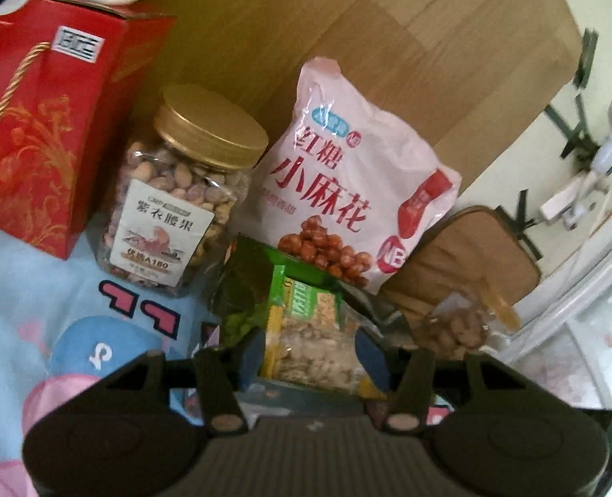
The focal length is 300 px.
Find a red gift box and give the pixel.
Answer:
(47, 121)

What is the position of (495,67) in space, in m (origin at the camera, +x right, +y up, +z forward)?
(0.205, 0.204, 0.233)

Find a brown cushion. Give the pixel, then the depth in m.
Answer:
(476, 253), 0.404 m

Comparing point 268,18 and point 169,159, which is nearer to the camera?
point 169,159

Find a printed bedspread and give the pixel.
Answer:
(39,277)

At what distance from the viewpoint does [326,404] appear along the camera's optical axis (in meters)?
0.181

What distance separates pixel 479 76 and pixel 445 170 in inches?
4.87

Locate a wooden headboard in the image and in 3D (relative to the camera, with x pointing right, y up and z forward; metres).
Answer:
[348,69], at (0.038, 0.168, 0.241)

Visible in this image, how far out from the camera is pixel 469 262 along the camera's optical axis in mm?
412

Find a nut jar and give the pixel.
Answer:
[179, 197]

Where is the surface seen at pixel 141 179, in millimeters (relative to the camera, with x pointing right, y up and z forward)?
(-106, 45, 167)

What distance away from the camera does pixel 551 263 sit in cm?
48.6

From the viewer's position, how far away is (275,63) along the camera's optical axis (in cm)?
23.1

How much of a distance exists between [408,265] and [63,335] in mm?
418

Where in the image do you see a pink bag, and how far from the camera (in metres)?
(348, 181), 0.256 metres

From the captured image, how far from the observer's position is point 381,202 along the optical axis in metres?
0.281

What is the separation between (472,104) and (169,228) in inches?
12.81

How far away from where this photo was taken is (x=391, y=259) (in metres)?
0.307

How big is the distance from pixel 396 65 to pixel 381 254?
0.638ft

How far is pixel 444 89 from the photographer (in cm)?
25.6

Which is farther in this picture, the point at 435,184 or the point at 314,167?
the point at 435,184

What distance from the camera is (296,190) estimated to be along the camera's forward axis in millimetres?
252

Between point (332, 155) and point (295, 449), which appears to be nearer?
point (295, 449)
